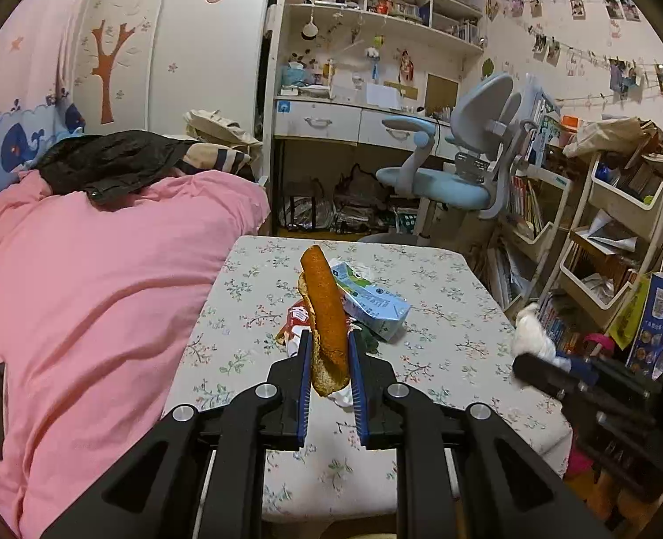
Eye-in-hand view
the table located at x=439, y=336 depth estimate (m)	0.366
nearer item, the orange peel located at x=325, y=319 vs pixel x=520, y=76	orange peel located at x=325, y=319
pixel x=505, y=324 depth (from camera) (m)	0.391
